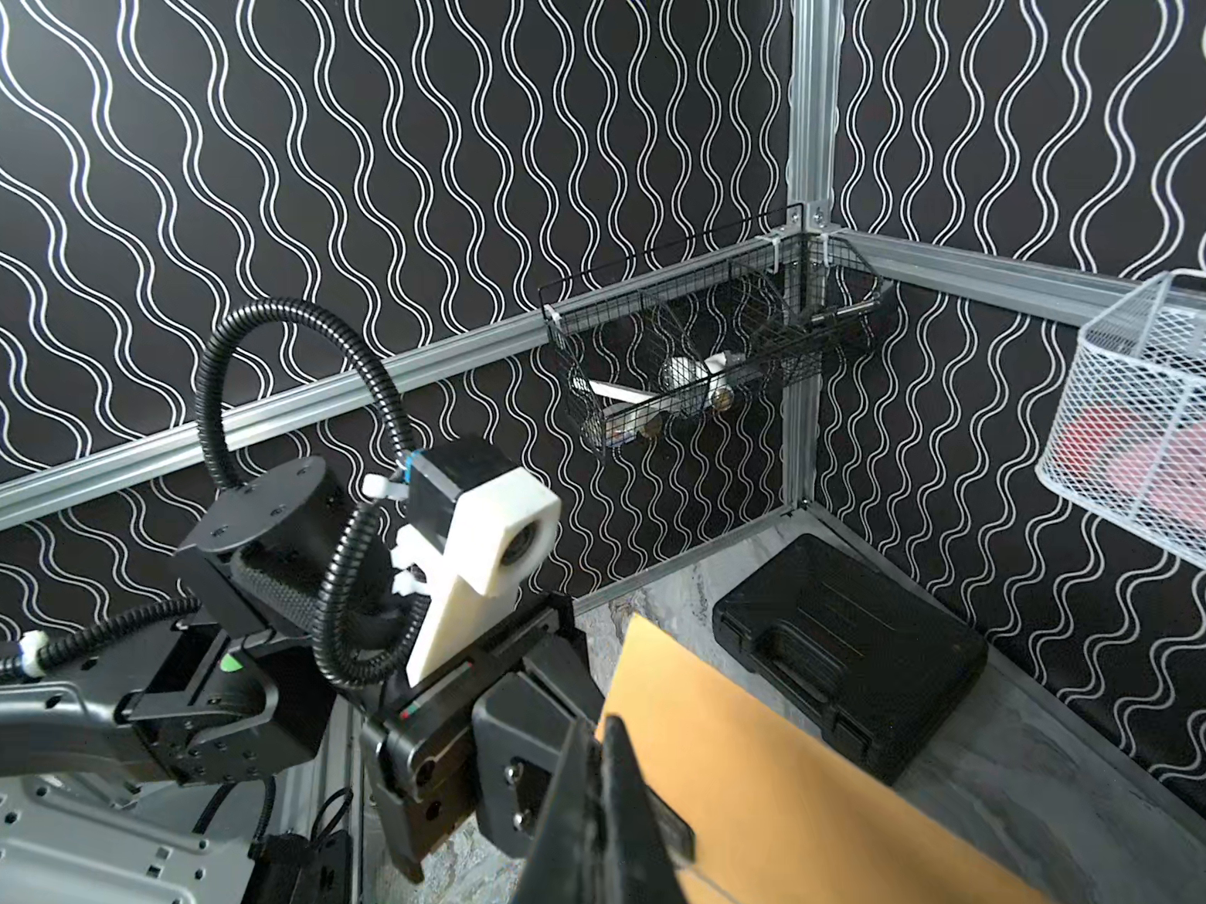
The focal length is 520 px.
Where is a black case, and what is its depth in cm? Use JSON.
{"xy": [844, 642], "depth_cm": 57.1}
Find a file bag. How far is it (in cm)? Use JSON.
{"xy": [763, 770], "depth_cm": 13.7}
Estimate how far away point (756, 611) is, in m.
0.62
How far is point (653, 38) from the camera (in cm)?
53.7
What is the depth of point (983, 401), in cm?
55.1
